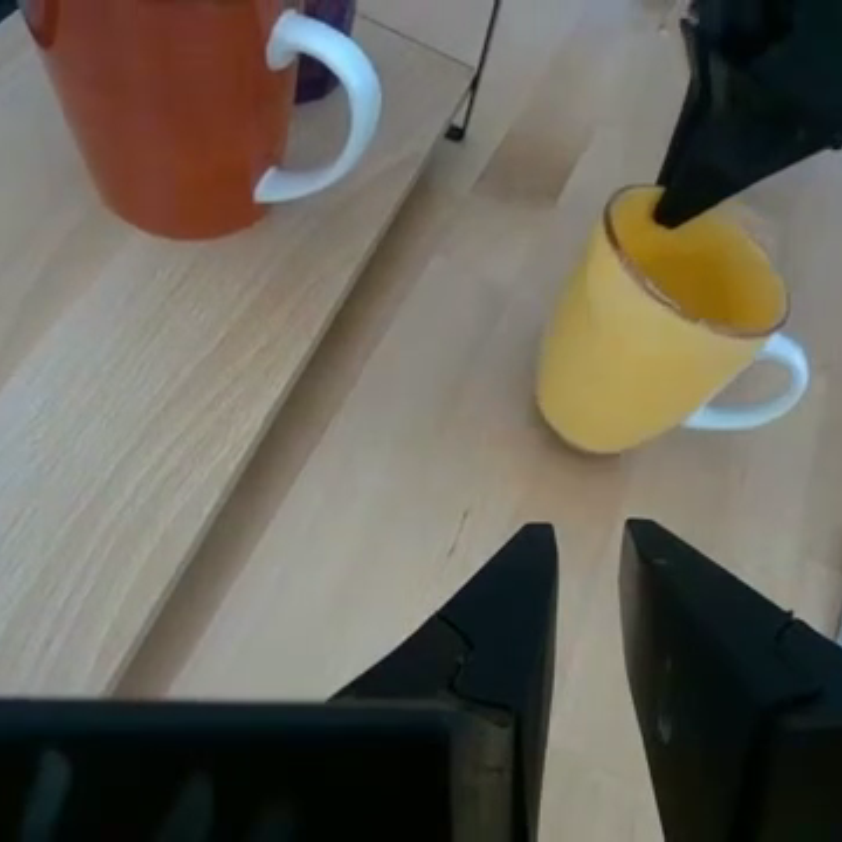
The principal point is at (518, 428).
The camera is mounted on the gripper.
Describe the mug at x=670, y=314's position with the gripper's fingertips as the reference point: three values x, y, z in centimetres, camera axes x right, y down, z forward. (4.5, -6.0, 16.5)
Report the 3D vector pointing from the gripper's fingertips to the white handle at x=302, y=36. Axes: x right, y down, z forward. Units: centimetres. (-8.1, -14.8, 13.8)
